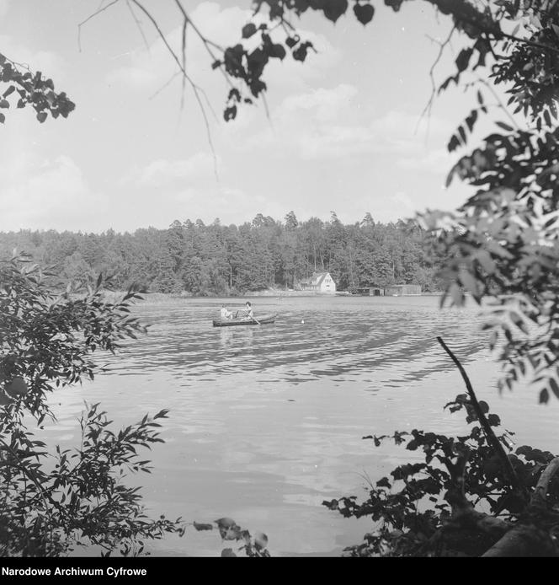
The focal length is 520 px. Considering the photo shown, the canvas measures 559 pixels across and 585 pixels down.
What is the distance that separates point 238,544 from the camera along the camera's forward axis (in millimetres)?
6211

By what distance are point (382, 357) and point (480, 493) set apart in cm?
2015

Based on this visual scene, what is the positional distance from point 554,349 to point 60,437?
11052 millimetres

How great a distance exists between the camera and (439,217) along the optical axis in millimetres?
1757

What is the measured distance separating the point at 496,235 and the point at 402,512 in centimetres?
272

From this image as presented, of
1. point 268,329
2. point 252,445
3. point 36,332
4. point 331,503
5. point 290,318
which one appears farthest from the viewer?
point 290,318

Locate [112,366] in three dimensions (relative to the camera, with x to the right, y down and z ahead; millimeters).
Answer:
(-6891, 3038, 21266)

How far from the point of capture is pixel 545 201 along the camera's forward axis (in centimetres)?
213

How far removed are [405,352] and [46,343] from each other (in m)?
22.3

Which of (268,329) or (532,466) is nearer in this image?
(532,466)

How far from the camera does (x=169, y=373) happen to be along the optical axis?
19.5 meters

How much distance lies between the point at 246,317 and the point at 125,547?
113 feet

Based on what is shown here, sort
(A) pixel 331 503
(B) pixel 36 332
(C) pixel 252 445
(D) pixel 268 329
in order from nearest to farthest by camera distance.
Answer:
(A) pixel 331 503
(B) pixel 36 332
(C) pixel 252 445
(D) pixel 268 329

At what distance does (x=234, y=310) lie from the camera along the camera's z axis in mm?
61188

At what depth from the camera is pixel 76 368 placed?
5242mm

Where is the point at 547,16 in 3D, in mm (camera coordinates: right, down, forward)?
(1774, -1824, 3412)

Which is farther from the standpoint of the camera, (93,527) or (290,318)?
(290,318)

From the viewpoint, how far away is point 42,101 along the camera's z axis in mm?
4910

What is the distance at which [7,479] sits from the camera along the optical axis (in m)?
4.58

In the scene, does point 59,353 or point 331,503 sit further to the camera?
point 59,353

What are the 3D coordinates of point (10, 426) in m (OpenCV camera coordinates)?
(-2.56, 1.27, 4.91)

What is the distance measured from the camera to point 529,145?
81.6 inches

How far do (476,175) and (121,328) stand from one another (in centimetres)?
385
